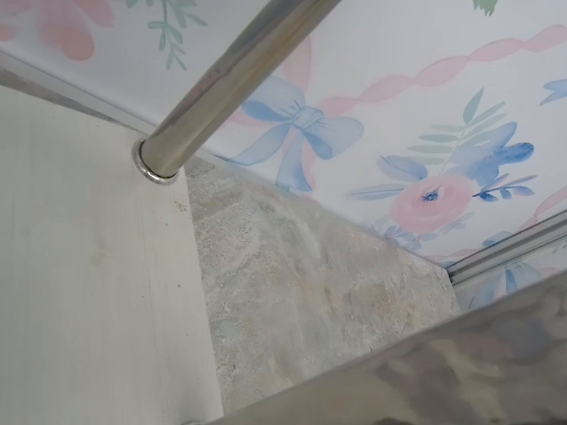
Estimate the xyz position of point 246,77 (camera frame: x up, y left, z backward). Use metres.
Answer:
(0.061, 0.018, -0.202)

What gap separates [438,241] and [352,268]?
27.0cm

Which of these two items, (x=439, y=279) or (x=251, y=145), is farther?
(x=439, y=279)

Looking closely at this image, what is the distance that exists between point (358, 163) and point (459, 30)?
0.175 metres

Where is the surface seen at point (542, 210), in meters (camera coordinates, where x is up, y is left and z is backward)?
(0.002, -0.421, -0.652)

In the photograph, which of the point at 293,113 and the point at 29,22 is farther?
the point at 293,113

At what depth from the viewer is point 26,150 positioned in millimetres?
203

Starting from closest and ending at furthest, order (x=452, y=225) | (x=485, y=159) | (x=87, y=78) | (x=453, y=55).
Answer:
1. (x=87, y=78)
2. (x=453, y=55)
3. (x=485, y=159)
4. (x=452, y=225)

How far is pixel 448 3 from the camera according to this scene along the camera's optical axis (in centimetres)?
34.5

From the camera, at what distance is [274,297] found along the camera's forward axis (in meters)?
0.375

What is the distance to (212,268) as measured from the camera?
34.0 centimetres

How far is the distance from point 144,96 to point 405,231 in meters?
0.441

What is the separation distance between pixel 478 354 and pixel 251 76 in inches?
5.96

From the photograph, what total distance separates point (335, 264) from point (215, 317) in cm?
19.2

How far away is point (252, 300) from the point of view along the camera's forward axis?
0.356 meters

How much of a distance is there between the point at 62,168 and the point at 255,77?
10.8cm

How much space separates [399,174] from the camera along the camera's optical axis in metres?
0.526

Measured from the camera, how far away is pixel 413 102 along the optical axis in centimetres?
42.8

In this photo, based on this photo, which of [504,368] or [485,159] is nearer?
[504,368]

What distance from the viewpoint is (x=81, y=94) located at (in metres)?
0.341

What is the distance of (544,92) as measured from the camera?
447 mm

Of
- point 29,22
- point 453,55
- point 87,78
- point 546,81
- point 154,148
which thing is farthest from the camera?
point 546,81

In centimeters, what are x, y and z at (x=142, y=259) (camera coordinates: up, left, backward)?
(-2.4, 7.6, -22.0)
